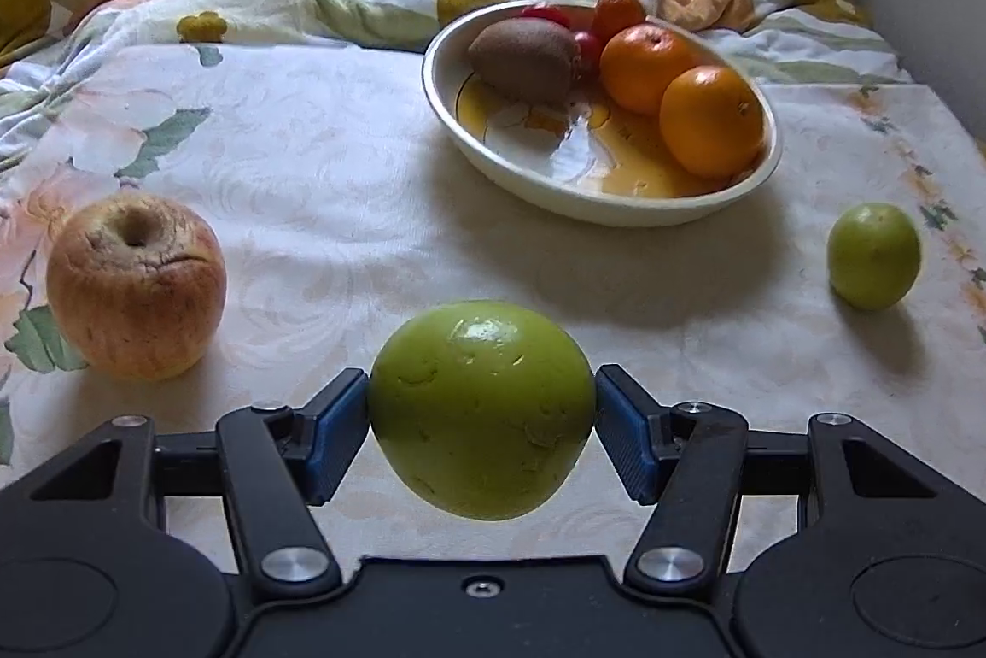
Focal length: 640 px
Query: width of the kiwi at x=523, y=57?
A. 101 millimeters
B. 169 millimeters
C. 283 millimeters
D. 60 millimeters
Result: D
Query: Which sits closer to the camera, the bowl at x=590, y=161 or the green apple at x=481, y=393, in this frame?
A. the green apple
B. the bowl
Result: A
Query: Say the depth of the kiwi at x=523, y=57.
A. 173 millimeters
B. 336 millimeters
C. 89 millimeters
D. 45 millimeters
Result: B
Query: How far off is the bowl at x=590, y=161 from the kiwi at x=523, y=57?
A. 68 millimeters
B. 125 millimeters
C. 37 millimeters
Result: A
